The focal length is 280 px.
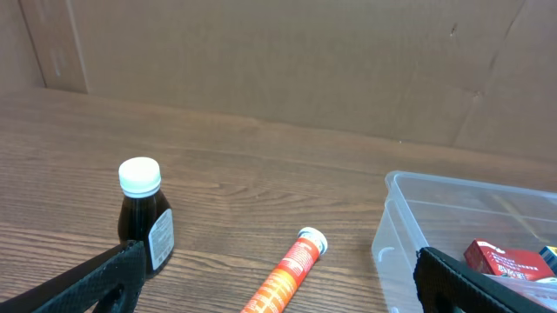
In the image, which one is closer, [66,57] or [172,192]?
[172,192]

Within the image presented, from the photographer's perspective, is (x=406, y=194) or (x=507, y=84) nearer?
(x=406, y=194)

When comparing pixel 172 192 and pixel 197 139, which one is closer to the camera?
pixel 172 192

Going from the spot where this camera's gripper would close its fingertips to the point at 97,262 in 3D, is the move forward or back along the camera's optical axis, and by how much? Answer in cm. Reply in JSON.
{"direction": "back", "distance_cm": 2.1}

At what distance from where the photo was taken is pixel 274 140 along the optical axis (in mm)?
540

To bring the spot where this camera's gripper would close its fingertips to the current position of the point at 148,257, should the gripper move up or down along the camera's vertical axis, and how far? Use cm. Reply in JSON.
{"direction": "down", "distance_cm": 5.3}

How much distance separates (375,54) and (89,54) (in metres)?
0.572

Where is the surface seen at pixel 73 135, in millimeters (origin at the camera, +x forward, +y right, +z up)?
(459, -338, 37)

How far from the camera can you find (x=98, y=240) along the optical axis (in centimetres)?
28.8

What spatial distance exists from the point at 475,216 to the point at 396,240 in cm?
11.8

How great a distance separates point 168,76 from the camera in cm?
58.1

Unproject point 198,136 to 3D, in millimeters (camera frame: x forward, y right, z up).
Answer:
(510, -146, 37)

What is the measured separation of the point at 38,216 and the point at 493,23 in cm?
74.3

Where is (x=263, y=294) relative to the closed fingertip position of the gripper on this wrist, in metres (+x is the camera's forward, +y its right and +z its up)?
(0.134, -0.012, -0.077)

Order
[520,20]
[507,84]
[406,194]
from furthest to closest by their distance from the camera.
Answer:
[507,84] > [520,20] > [406,194]

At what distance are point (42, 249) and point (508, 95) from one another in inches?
30.77

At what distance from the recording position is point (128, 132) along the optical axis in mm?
492

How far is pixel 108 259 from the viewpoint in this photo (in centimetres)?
7.6

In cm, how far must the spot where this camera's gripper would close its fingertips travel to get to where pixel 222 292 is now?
19.2

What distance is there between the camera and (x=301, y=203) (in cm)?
38.8

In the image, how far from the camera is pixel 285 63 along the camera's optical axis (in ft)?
1.825

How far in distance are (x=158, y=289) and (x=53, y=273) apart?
0.311ft

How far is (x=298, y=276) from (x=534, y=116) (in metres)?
0.639

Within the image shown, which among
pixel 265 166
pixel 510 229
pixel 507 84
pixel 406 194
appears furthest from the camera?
pixel 507 84

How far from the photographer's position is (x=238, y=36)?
21.07 inches

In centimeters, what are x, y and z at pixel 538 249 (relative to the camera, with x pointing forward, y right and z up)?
(33.2, 30.7, -11.0)

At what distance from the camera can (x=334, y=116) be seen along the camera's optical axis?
0.606 meters
